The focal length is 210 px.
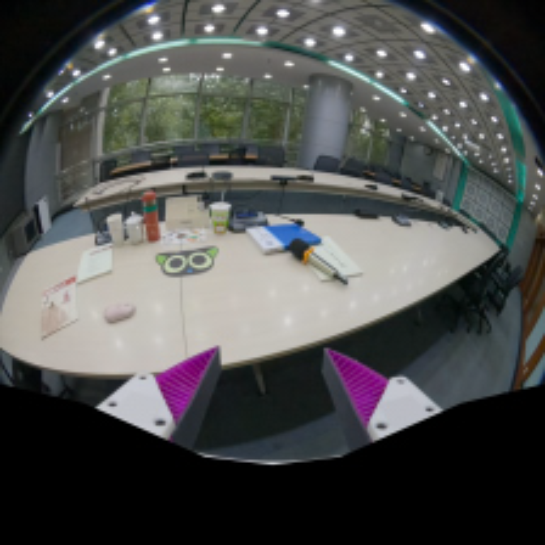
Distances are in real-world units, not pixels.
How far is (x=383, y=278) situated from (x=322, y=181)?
1.95 meters

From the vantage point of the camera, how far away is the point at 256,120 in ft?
15.23

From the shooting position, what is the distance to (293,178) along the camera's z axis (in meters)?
2.12

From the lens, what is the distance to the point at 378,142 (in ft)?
20.23

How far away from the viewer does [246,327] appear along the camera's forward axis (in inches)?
21.42

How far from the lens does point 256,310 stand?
59.9 centimetres

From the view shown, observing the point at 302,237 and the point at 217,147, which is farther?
the point at 217,147

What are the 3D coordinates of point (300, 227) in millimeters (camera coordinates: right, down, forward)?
(138, -221, 1043)

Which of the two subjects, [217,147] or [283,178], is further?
[217,147]

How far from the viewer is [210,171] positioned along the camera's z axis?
2217mm

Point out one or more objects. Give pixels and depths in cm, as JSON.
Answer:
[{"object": "wide column", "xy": [324, 110], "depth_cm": 332.9}, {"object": "large light-coloured table", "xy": [244, 305], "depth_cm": 60.8}]

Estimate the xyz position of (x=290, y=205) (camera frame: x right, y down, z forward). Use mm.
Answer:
(269, -996, 3097)

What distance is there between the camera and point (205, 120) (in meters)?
4.12

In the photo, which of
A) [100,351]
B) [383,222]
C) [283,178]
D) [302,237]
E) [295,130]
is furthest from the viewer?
[295,130]

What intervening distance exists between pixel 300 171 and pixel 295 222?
2022 mm

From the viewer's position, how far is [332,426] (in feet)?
3.02

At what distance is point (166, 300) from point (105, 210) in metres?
2.05

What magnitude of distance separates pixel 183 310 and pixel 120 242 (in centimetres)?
53.6
